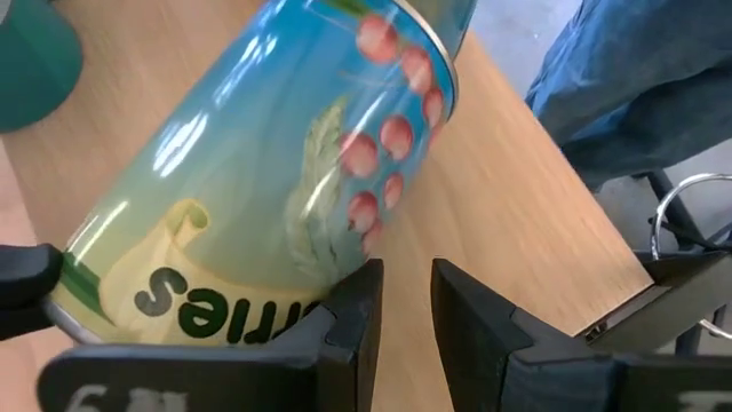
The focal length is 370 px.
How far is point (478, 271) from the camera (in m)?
0.138
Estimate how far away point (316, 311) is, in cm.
7.1
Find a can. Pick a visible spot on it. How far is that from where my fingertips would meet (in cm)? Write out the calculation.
Where the fingertips would meet: pixel (403, 274), depth ≈ 11.0 cm
Can: pixel (235, 222), depth ≈ 7.7 cm
Forward = object depth - fingertip depth = 7.7 - 11.0 = -3.3 cm
Right of the fingertips ≈ -3.8 cm
Down from the fingertips ≈ -1.6 cm
Total distance = √(forward² + right² + down²) = √((-3.3)² + (-3.8)² + (-1.6)²) = 5.3 cm
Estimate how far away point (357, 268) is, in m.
0.095
